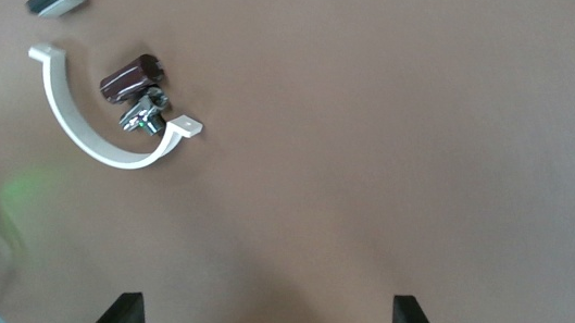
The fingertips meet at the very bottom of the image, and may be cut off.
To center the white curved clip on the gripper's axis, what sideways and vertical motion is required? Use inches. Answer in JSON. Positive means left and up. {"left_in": 9.4, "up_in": 5.6}
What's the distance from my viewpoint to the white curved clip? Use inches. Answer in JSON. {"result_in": 16.9}
